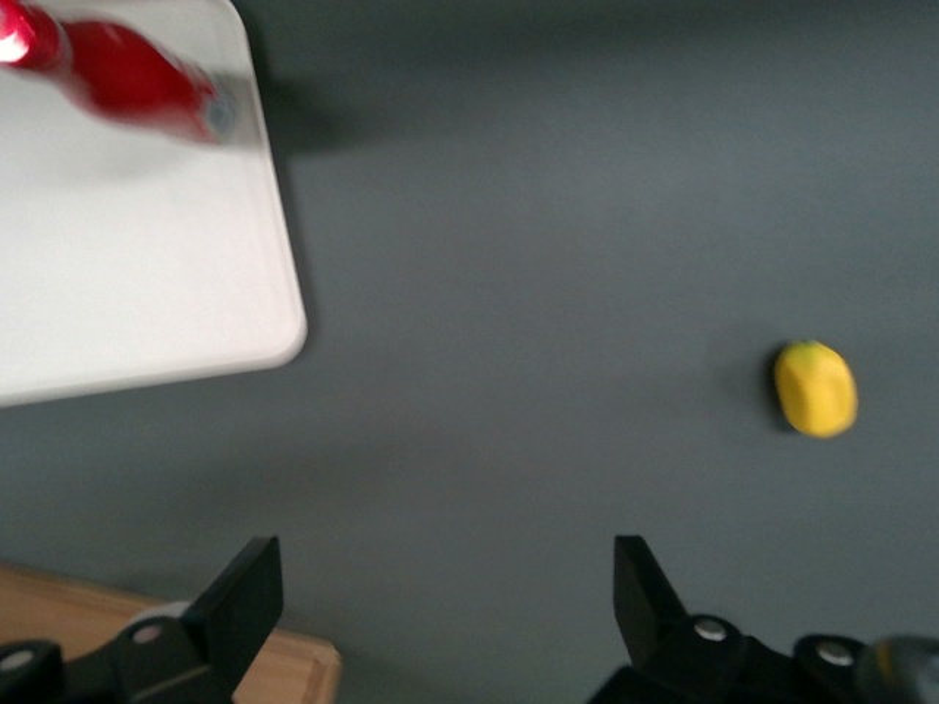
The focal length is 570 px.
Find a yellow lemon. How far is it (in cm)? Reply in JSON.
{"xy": [815, 387], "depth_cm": 43.6}
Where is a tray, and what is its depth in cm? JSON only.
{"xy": [134, 264], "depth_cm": 41.6}
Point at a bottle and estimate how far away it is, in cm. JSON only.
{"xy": [129, 77], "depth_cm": 27.7}
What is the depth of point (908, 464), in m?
0.51
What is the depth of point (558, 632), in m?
0.53
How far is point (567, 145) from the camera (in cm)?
41.8
